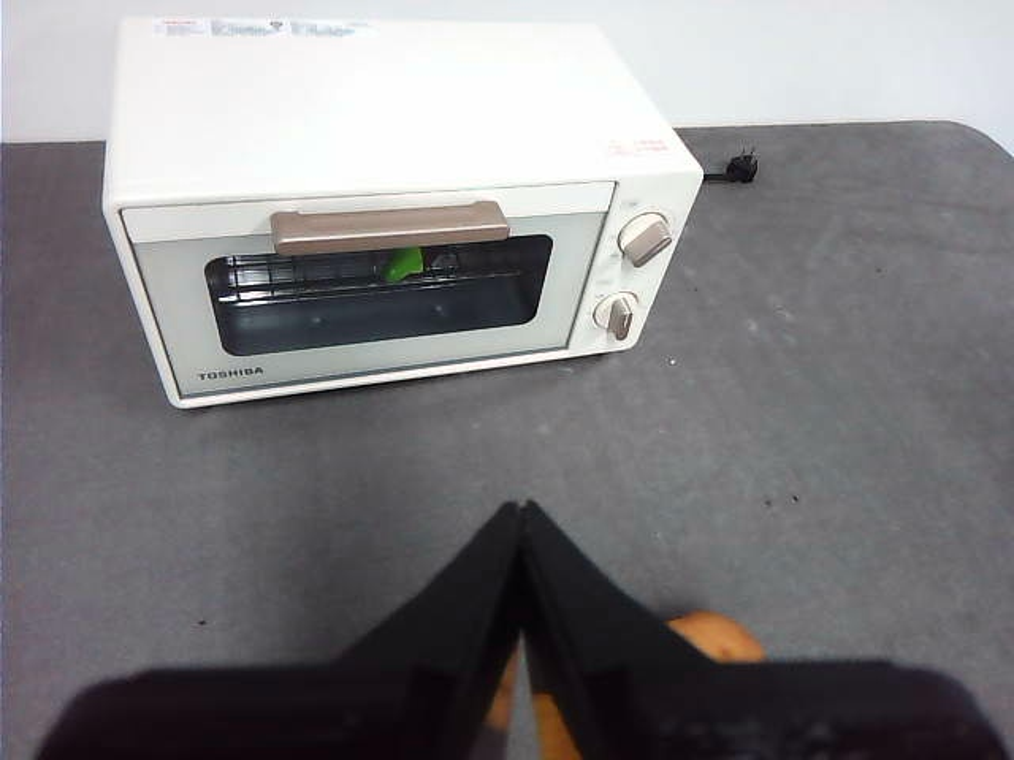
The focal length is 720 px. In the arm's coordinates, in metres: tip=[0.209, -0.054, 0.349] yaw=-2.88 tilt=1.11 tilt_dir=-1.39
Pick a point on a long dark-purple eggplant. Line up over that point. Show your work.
Long dark-purple eggplant: at (406, 262)
Where the gripper would land: below the image
Error right in the image ≈ -0.048 m
Error up in the image ≈ 0.330 m
Image right, in the arm's axes = (cos(yaw), sin(yaw)) = (cos(-2.88), sin(-2.88)) = (-0.966, -0.259)
Image up, in the arm's axes = (-sin(yaw), cos(yaw)) = (0.259, -0.966)
Move = error right * image right + error up * image up = -0.048 * (-0.966, -0.259) + 0.330 * (0.259, -0.966) = (0.132, -0.306) m
Target = tip + move = (0.209, -0.054) + (0.132, -0.306) = (0.341, -0.360) m
Distance to move = sqrt(0.132^2 + (-0.306)^2) = 0.333 m
Lined up already (within 0.02 m)? 0.333 >= 0.02, so no
